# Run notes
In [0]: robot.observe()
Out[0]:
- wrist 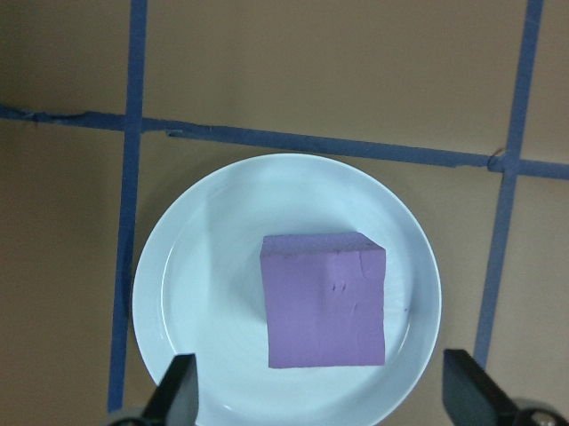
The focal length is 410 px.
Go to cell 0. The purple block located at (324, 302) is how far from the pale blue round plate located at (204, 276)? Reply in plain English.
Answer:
Best guess: 9.1 cm.
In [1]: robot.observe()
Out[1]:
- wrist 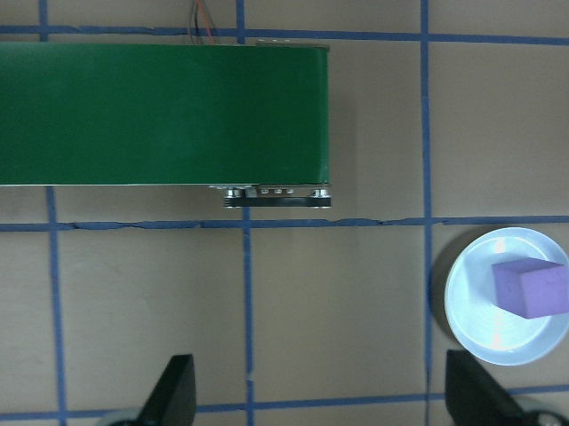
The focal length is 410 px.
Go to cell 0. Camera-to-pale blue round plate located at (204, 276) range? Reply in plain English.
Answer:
26.5 cm.
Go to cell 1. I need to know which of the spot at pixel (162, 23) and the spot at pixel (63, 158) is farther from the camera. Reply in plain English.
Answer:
Farther: the spot at pixel (162, 23)
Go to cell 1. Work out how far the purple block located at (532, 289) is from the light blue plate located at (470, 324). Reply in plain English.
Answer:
Roughly 9.5 cm in a straight line.
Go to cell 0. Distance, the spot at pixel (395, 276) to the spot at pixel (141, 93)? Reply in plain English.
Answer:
Straight line: 19.8 cm.
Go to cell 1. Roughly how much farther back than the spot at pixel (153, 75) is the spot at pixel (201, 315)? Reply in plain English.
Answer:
The gap is 9.1 cm.
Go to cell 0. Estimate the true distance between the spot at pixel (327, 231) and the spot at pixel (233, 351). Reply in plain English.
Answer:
Somewhere around 10.1 cm.
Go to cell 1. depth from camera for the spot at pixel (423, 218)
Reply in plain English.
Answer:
Somewhere near 54.8 cm.
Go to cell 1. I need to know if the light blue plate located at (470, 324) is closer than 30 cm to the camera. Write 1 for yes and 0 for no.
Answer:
0
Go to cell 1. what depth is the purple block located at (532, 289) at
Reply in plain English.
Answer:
Looks like 50.0 cm.
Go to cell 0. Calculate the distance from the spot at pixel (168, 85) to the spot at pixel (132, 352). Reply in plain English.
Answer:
It comes to 17.5 cm.
